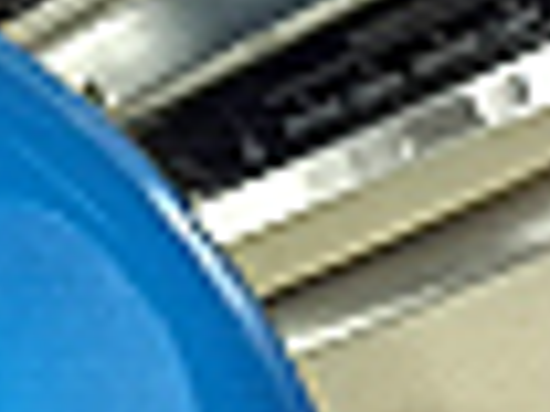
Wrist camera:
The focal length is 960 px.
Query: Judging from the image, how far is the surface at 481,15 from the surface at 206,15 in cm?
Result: ~7.6 cm
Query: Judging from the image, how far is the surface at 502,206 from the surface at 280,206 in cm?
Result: ~7.6 cm
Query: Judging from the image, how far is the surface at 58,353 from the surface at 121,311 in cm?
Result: ~2.1 cm
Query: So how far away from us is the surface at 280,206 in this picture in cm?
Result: ~29.2 cm
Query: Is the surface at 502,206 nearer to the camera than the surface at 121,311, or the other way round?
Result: the surface at 121,311
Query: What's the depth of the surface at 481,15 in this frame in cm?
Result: ~25.8 cm
